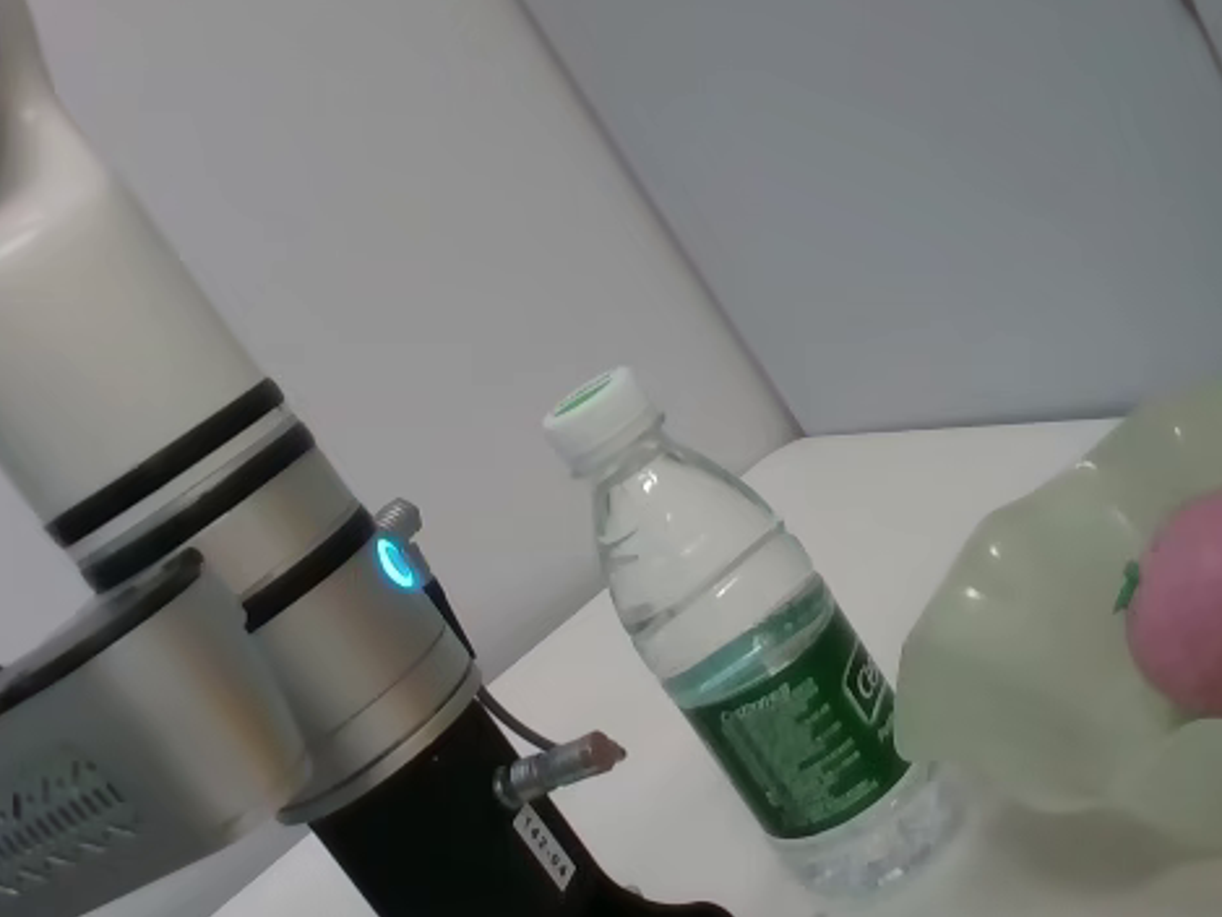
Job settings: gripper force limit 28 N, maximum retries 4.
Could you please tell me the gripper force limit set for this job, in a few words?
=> 28 N
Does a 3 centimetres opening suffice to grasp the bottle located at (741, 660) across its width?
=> No
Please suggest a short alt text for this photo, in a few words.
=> Robot arm beside bottle and bowl
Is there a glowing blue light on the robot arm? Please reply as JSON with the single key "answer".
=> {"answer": "yes"}
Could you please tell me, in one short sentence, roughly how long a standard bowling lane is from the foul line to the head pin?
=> It is about 60 feet, or roughly 18.3 metres, long.
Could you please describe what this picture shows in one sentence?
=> A clear plastic bottle with a green label stands on a white surface between part of a robot arm and a pale green wavy-edged bowl holding a pink round object.
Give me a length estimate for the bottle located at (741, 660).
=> About 18.0 centimetres
